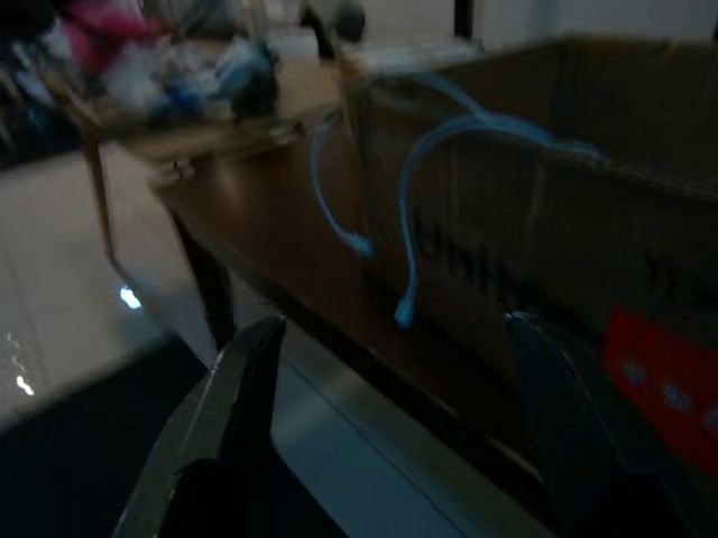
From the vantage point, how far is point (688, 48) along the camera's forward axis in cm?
41.7

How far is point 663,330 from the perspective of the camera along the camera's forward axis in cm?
20.2

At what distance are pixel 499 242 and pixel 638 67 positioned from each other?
326 mm

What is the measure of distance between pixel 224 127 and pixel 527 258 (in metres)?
0.725

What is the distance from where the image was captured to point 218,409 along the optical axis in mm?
74

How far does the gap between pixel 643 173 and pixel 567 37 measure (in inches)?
14.83

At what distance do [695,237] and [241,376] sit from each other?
18.2 cm

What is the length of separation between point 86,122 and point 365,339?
834mm

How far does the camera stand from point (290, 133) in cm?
82.6

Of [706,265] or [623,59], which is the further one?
[623,59]

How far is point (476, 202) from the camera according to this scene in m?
0.276

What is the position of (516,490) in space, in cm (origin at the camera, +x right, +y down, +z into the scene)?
(10.4, 14.8, 29.5)

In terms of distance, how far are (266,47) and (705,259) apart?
0.906 metres

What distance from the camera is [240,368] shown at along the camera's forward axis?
0.083 meters

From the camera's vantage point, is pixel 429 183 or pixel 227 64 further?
pixel 227 64

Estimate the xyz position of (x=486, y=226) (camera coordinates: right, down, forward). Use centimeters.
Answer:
(7.8, -2.2, 27.7)

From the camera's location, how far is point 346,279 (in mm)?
451

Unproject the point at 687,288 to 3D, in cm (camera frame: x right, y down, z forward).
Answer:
(13.6, 1.0, 18.6)

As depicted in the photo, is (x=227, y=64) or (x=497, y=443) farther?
(x=227, y=64)

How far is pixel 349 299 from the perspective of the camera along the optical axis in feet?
1.396

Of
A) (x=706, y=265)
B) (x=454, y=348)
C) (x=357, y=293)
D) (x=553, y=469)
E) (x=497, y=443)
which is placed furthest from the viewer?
(x=357, y=293)

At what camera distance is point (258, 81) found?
2.818ft

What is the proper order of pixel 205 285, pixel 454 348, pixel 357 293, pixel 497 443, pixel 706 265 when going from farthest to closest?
pixel 205 285 > pixel 357 293 > pixel 454 348 > pixel 497 443 > pixel 706 265
